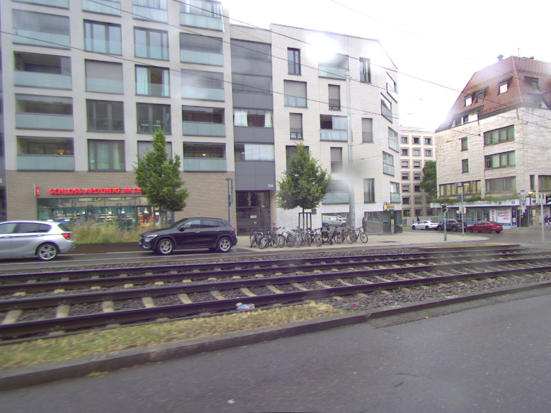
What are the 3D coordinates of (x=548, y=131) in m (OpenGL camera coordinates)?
(35.20, 9.23, -42.66)

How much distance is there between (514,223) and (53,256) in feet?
163

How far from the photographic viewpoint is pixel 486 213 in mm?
45823

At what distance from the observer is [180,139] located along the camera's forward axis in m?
27.7

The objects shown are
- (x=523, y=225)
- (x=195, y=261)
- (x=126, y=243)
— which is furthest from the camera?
(x=523, y=225)

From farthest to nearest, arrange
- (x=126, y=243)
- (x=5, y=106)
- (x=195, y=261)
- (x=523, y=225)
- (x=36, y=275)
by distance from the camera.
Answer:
(x=523, y=225)
(x=5, y=106)
(x=126, y=243)
(x=195, y=261)
(x=36, y=275)

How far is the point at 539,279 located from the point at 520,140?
42.8 meters

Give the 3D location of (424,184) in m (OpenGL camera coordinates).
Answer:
(33.40, 4.77, -75.27)

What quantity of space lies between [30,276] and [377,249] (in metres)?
12.5

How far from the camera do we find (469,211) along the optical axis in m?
49.6

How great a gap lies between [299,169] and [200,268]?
15.2 m

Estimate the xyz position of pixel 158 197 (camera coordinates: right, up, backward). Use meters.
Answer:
(-6.99, 0.52, -20.61)

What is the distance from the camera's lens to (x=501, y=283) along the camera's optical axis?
6.85 metres

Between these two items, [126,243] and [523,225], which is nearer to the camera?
[126,243]

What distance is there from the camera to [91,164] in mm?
25938

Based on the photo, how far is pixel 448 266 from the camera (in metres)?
10.7

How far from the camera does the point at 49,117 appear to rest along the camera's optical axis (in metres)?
24.9

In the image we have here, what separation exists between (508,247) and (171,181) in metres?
19.1

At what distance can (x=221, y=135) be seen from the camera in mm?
28737

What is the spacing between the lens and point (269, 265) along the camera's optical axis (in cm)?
956

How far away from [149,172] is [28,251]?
7.89 meters

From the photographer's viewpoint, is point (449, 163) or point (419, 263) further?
point (449, 163)

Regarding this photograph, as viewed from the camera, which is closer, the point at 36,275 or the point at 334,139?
the point at 36,275
